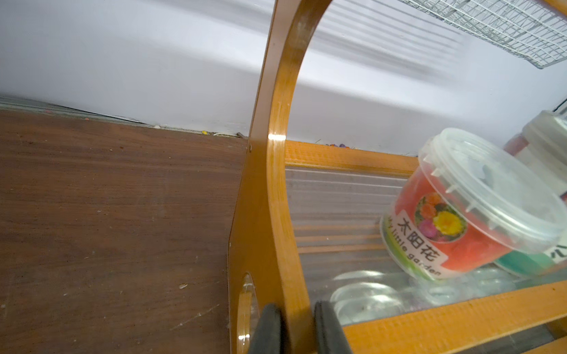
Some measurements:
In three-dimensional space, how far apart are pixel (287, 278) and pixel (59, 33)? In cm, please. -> 42.1
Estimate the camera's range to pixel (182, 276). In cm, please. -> 24.4
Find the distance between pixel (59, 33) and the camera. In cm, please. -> 31.4
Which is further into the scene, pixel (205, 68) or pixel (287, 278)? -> pixel (205, 68)
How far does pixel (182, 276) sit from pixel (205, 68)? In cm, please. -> 28.7
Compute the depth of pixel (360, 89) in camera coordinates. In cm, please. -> 44.7
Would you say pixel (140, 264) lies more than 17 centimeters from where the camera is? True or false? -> true
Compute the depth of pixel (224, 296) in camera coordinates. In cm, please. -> 24.3
